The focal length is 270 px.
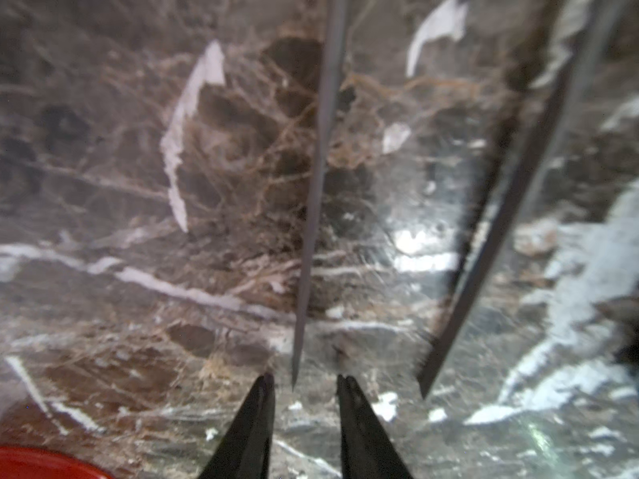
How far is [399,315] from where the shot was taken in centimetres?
8.8

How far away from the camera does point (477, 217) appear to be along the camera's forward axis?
0.071 metres

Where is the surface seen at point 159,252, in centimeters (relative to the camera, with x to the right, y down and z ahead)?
(-4.6, 0.3, 7.5)

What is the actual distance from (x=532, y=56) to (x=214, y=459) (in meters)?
0.103

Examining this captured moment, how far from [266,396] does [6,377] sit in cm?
11.3

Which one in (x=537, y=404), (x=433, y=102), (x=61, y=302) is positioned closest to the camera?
(x=433, y=102)

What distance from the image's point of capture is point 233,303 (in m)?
0.084

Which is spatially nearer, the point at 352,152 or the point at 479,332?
the point at 352,152

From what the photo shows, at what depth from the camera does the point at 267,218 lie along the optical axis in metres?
0.070

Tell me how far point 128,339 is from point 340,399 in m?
0.077

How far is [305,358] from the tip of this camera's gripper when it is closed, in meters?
0.010

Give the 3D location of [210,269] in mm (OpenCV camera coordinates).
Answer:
(-33, 8, 78)

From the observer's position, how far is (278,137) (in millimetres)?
61

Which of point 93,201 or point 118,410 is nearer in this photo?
point 93,201

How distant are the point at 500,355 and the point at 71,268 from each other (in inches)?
5.63

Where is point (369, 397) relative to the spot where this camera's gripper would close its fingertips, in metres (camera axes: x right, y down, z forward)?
(0.025, 0.010, 0.015)

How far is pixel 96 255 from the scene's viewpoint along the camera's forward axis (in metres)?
0.075

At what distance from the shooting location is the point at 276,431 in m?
0.123

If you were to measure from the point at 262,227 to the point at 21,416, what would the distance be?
0.155 metres

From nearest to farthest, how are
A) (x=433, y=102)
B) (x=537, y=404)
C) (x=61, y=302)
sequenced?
(x=433, y=102)
(x=61, y=302)
(x=537, y=404)

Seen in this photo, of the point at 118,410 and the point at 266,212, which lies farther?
the point at 118,410

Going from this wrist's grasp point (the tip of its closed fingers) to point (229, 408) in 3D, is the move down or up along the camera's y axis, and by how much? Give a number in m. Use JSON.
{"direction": "down", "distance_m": 0.018}

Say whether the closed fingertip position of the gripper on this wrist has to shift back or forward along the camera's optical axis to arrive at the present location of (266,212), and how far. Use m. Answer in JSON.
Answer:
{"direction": "back", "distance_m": 0.026}

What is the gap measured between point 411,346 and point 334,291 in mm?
36

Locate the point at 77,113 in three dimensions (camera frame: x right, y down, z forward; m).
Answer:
(-0.054, -0.026, 0.057)

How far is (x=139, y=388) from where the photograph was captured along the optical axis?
0.106m

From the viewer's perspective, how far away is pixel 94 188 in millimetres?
65
